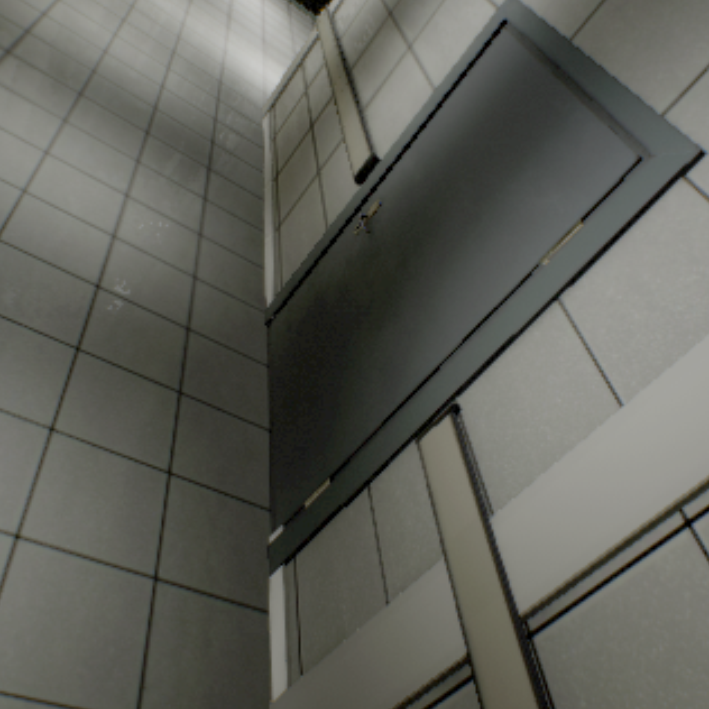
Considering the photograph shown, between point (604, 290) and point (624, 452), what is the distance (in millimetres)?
536

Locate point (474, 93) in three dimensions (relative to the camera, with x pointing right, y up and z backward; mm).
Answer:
(551, 1209, -3269)

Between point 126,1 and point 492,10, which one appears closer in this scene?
point 492,10

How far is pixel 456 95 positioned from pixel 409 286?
1078 millimetres

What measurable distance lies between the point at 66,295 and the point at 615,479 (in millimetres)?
2632

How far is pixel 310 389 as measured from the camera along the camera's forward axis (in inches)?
133

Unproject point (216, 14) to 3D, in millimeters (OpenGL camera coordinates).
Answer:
(-1669, 4115, -8488)

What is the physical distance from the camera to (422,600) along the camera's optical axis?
211 cm

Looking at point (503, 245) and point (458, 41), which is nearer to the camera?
point (503, 245)

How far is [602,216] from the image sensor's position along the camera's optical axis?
2163 millimetres

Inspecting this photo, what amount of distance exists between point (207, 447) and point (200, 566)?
62 centimetres

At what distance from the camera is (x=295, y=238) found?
15.0 ft

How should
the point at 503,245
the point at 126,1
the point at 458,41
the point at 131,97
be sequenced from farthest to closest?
1. the point at 126,1
2. the point at 131,97
3. the point at 458,41
4. the point at 503,245

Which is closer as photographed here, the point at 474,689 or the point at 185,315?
the point at 474,689

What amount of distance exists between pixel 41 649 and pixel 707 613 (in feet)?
6.05

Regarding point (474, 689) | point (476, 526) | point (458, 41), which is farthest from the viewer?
point (458, 41)

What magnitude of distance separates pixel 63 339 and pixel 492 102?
2145mm

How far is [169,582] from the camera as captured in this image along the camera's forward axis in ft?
8.65

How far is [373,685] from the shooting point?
213cm

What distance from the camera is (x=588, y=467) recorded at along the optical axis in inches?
71.1

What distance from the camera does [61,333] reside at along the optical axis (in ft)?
10.4

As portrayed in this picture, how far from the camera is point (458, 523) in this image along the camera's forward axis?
2.09 m

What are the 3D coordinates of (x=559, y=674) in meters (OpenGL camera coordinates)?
(0.47, -0.73, -1.68)
